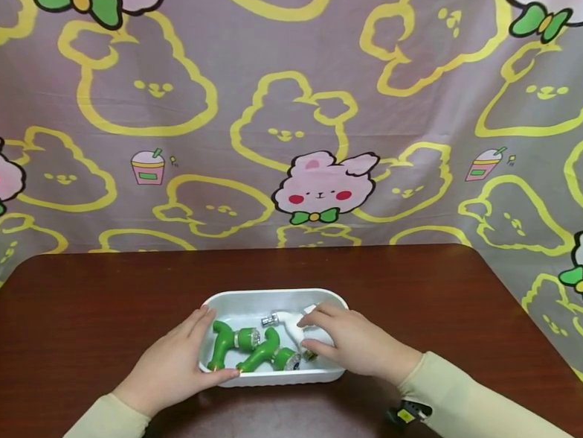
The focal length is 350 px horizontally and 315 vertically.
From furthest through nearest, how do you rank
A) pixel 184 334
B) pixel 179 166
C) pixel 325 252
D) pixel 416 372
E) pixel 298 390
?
pixel 325 252 > pixel 179 166 > pixel 298 390 > pixel 184 334 > pixel 416 372

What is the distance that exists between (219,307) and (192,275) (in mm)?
146

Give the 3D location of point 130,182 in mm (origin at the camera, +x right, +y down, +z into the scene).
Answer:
(-293, -72, 627)

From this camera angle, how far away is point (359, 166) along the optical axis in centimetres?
63.0

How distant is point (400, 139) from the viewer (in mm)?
606

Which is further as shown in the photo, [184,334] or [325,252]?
[325,252]

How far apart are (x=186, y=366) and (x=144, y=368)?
0.05 metres

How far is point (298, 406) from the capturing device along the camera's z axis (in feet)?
1.65

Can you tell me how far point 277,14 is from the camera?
0.44 meters

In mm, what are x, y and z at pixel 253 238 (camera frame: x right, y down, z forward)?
(-83, 47, 755)

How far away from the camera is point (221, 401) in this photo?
0.50m

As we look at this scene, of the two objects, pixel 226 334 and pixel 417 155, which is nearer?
pixel 226 334

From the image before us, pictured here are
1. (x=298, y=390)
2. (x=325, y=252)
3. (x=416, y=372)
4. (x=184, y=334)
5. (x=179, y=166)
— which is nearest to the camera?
(x=416, y=372)

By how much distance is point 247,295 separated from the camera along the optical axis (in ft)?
2.01

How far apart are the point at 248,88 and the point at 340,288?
43.3 centimetres

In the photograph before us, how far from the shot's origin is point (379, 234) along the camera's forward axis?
0.79 metres

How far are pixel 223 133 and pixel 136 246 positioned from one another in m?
0.37

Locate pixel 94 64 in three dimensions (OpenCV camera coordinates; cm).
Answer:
(-27.2, -23.6, 47.8)

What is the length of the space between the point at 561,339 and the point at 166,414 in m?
0.64

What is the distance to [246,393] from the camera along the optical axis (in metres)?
0.51

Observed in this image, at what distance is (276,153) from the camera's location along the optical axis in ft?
1.94

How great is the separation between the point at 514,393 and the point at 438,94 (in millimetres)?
508

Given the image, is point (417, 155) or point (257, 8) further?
point (417, 155)
